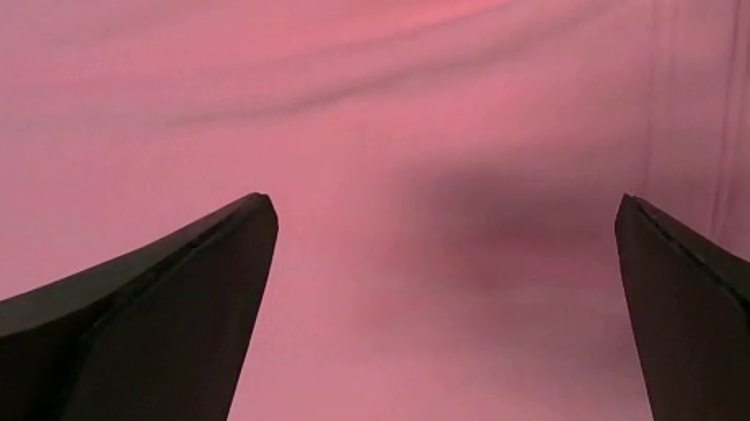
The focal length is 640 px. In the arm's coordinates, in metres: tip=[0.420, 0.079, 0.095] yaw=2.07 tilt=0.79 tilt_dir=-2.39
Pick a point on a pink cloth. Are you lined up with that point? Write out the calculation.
Pink cloth: at (447, 123)
Spot straight below the gripper: (507, 160)
Offset right in the image ~ -0.021 m
Offset up in the image ~ 0.012 m
Image right, in the arm's axes = (cos(yaw), sin(yaw)) = (cos(2.07), sin(2.07)) = (-0.479, 0.878)
Image up, in the arm's axes = (-sin(yaw), cos(yaw)) = (-0.878, -0.479)
Move = offset right * image right + offset up * image up = -0.021 * (-0.479, 0.878) + 0.012 * (-0.878, -0.479) = (0.000, -0.024) m
New position = tip + move = (0.420, 0.079) + (0.000, -0.024) = (0.420, 0.055) m
Distance to move = sqrt(0.000**2 + (-0.024)**2) = 0.024 m
Lined up (within 0.02 m)? 0.024 >= 0.02, so no
